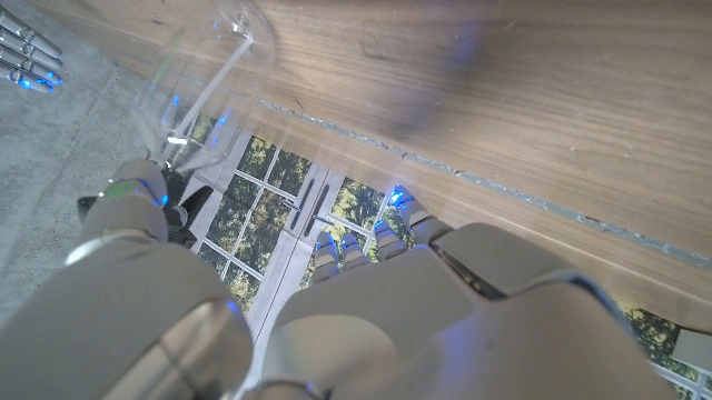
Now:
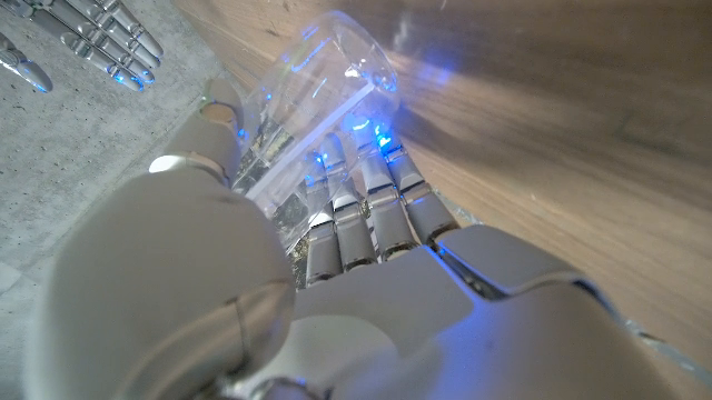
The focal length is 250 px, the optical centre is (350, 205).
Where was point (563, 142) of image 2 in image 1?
[354, 65]
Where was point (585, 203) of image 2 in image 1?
[384, 98]
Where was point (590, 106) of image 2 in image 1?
[348, 42]
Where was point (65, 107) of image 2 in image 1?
out of view
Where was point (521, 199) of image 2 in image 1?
[365, 108]
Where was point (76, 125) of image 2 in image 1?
out of view
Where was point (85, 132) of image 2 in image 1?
out of view
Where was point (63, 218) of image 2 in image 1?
out of view
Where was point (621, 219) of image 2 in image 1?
[399, 101]
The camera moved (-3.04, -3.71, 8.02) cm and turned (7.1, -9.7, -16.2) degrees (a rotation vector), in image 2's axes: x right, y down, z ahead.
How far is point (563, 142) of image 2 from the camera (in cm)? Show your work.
Match in image 1: (354, 65)
Lens distortion: small, but non-square pixels can throw off triangulation
Depth: about 9.9 cm
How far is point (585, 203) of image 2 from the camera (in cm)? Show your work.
Match in image 1: (384, 98)
Lens distortion: small, but non-square pixels can throw off triangulation
Depth: about 11.3 cm
